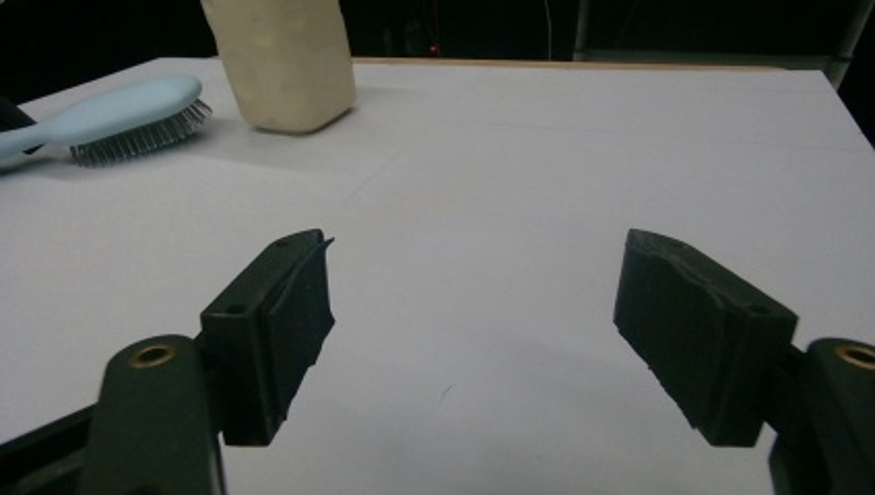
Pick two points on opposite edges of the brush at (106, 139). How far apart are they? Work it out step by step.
Physical size ≈ 5.1 cm
Edge pixels: (94, 97), (114, 162)
Size in the image = √((114 − 94)² + (162 − 97)²) = 68 px
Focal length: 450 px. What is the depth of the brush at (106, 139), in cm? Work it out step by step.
Depth = focal length × physical size ÷ size in the image = 450 × 5.1 ÷ 68 = 33.8 cm
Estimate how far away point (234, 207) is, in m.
0.28
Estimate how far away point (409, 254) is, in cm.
22.2
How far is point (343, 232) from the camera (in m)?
0.24
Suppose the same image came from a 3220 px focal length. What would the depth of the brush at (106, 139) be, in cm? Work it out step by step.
Depth = focal length × physical size ÷ size in the image = 3220 × 5.1 ÷ 68 = 241.5 cm
